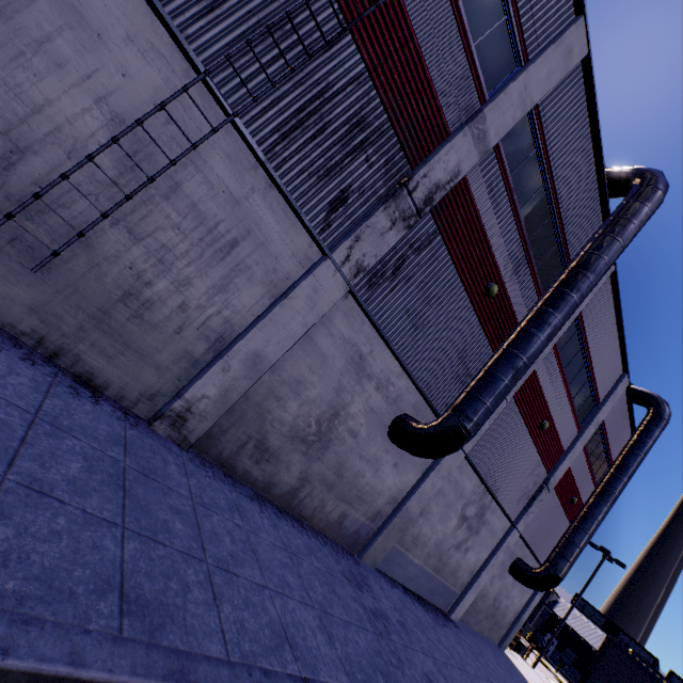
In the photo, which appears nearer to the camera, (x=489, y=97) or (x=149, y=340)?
(x=149, y=340)

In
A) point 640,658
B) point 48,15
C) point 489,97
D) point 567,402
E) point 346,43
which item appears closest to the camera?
point 48,15

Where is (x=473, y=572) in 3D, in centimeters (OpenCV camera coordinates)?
(598, 1049, 1550)

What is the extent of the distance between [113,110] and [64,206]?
162cm

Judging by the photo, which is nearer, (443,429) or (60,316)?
(60,316)

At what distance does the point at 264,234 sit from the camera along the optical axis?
6.75m

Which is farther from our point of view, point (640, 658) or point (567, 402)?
point (567, 402)

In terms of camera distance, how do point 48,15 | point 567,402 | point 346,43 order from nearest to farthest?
point 48,15 < point 346,43 < point 567,402

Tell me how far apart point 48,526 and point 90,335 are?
3592 mm

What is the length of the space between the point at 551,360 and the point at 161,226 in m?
14.4

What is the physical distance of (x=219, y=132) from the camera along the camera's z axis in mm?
5906

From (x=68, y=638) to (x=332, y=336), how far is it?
6.43 metres

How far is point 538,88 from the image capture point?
9.15 meters

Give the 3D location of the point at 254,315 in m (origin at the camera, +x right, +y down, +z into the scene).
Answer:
(-1.81, -0.54, 7.10)

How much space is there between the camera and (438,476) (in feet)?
38.3

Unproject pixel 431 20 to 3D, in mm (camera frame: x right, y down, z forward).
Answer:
(1934, -6878, 7324)

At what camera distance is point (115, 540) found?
11.6 ft

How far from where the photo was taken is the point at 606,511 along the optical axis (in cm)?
1700

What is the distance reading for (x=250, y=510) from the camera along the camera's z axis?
7000 millimetres

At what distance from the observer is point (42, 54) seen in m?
4.62

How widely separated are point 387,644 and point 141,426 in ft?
21.7

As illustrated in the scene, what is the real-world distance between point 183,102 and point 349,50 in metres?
3.43

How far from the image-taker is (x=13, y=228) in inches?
194
